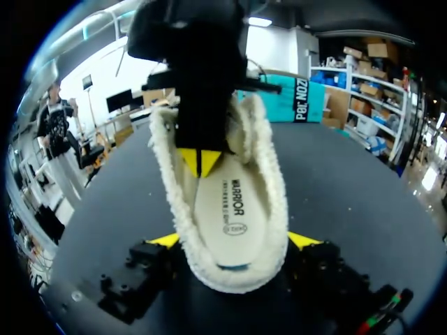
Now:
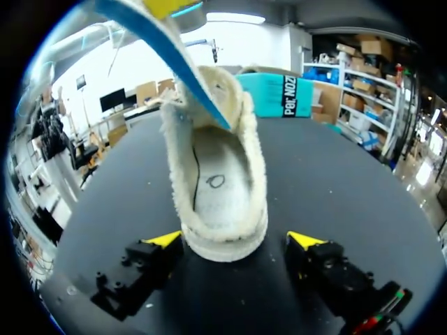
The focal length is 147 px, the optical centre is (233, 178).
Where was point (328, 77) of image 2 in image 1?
[335, 81]
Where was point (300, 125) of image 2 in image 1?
[312, 131]
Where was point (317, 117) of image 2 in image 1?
[326, 122]
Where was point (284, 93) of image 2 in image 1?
[296, 97]
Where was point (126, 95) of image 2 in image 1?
[132, 96]
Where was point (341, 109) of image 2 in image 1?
[349, 114]
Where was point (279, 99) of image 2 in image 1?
[291, 103]
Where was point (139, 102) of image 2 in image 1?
[146, 104]
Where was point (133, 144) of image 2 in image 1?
[137, 146]
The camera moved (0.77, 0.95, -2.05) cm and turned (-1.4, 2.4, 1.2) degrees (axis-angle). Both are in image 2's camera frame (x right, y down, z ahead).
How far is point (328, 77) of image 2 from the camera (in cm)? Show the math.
In image 1: (335, 81)
Lens distortion: too large to triangulate
Estimated depth ≈ 187.9 cm
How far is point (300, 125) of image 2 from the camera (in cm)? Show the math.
In image 1: (312, 131)
Lens distortion: too large to triangulate
Estimated depth ≈ 37.9 cm
